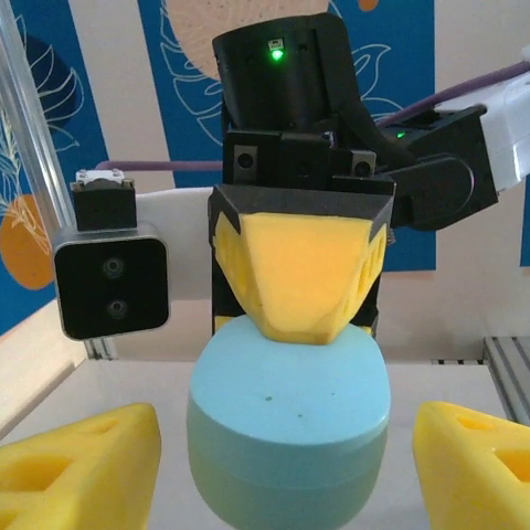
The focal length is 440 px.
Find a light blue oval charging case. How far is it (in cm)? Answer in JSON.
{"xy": [289, 419], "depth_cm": 7.2}
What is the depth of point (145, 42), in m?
0.658
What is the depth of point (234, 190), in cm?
13.7
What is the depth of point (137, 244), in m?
0.163
